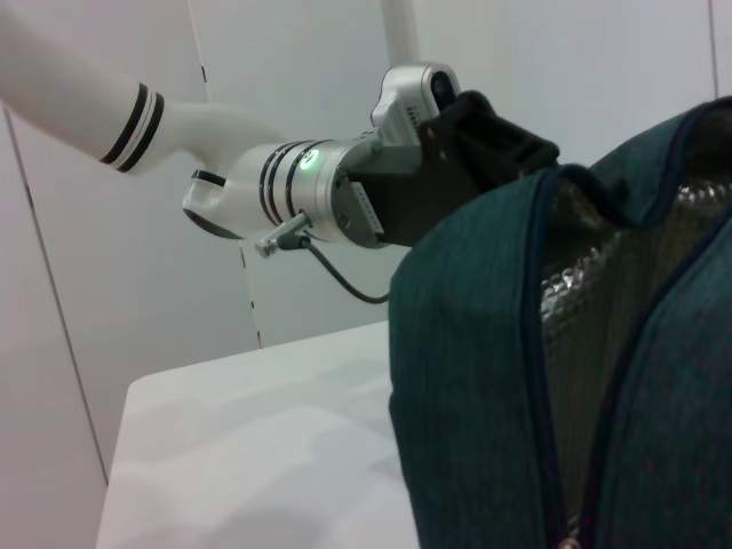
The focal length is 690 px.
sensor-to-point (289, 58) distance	140 cm
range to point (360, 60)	139 cm
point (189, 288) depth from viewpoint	156 cm
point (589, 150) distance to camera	77 cm
